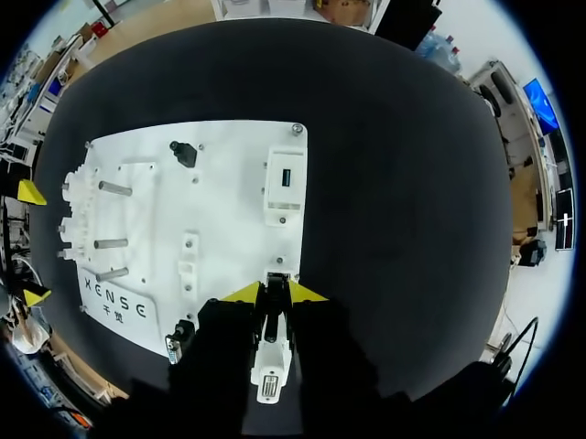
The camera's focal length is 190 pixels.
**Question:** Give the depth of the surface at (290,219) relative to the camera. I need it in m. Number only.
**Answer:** 0.150

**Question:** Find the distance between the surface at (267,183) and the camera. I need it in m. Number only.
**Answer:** 0.133

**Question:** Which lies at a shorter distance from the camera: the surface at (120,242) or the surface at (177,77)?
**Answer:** surface at (120,242)

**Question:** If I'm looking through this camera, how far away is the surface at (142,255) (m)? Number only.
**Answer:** 0.146

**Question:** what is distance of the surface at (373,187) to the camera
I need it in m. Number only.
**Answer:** 0.159

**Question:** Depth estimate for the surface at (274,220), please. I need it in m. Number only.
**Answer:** 0.150

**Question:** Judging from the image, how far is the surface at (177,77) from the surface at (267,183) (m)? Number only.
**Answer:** 0.193

